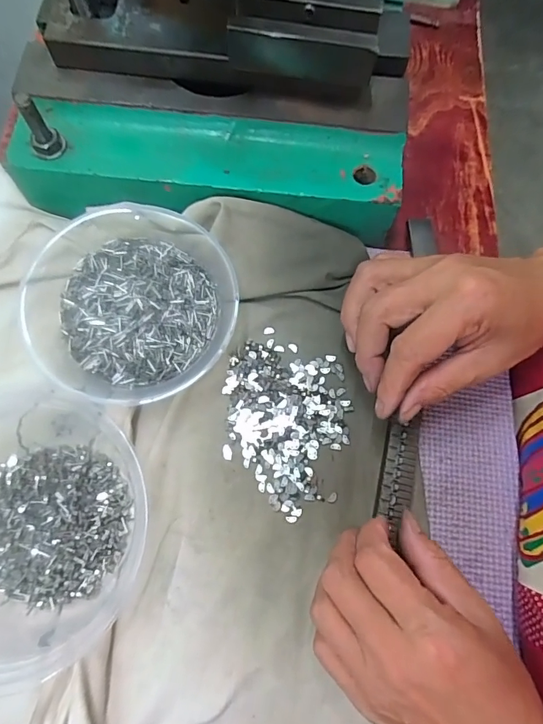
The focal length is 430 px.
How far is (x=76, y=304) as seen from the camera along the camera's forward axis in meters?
0.266

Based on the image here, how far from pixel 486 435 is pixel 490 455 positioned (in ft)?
0.043

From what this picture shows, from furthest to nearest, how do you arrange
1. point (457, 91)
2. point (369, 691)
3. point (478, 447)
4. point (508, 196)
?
point (508, 196) > point (457, 91) > point (478, 447) > point (369, 691)

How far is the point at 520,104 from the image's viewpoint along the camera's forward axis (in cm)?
134.5

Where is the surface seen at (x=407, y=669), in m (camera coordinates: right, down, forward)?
(0.058, 0.130, 0.183)

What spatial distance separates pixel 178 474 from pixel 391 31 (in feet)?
1.097

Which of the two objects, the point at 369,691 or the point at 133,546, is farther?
the point at 133,546

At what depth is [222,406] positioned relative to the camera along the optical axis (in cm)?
27.5

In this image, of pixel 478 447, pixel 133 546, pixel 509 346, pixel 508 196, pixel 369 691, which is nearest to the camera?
pixel 369 691

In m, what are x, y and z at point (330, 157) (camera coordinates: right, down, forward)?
(0.038, -0.134, 0.284)

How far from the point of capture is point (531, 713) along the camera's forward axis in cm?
18.5

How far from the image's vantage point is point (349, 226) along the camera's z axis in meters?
0.303

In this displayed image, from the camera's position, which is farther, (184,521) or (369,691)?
(184,521)

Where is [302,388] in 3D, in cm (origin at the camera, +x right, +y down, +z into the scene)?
(2.0, 1.7, 27.9)

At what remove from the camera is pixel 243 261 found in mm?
286

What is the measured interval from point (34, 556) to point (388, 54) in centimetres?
38.7

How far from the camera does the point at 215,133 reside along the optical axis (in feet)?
0.921

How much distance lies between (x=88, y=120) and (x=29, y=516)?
9.81 inches

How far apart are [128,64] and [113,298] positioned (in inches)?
6.05

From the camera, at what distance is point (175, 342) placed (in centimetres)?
26.5

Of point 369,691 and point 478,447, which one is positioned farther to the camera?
point 478,447

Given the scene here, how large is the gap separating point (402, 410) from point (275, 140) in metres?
0.191

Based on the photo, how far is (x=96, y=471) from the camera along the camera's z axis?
262 millimetres
